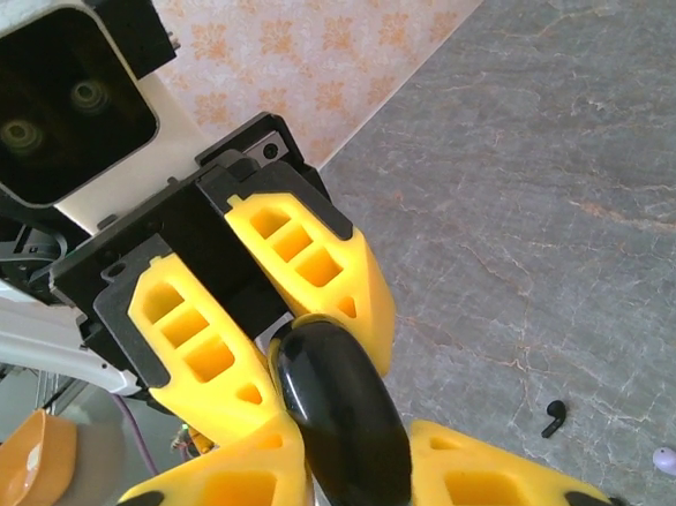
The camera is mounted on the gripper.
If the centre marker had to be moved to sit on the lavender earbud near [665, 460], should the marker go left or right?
right
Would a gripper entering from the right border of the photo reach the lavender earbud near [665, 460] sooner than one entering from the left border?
yes
